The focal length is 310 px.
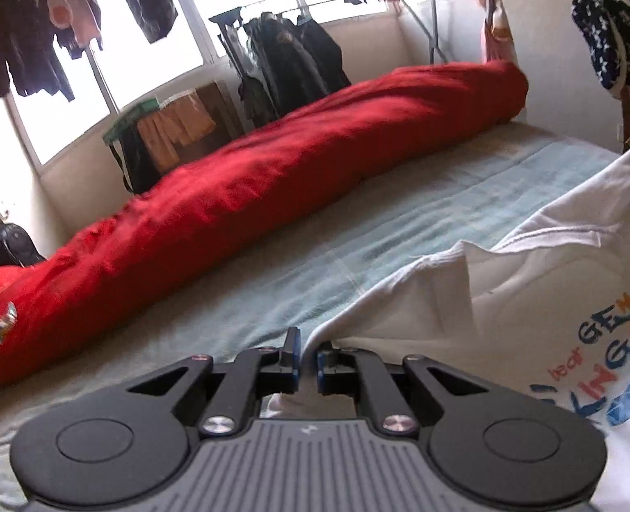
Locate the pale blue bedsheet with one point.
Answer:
(312, 252)

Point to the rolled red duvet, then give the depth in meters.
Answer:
(270, 183), 0.462 meters

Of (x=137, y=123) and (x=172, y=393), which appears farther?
(x=137, y=123)

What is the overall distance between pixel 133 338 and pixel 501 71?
3.123ft

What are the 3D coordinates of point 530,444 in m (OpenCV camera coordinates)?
(0.047, 0.041, 0.044)

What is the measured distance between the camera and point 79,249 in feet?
2.060

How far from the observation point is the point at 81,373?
1.166 feet

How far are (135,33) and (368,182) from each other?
85.05 inches

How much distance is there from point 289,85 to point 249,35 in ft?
1.187

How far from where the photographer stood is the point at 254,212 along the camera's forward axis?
45.5 cm

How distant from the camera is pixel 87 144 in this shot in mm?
1623

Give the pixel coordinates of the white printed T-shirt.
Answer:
[530,298]

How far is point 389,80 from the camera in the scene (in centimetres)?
63.2

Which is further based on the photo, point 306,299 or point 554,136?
point 554,136

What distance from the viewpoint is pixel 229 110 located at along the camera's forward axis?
1488mm

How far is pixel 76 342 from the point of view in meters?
0.406

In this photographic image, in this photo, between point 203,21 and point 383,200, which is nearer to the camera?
point 383,200

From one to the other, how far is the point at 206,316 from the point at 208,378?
307mm

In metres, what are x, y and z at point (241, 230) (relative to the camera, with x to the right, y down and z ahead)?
(-0.112, -0.039, 0.455)

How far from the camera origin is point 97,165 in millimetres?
1706
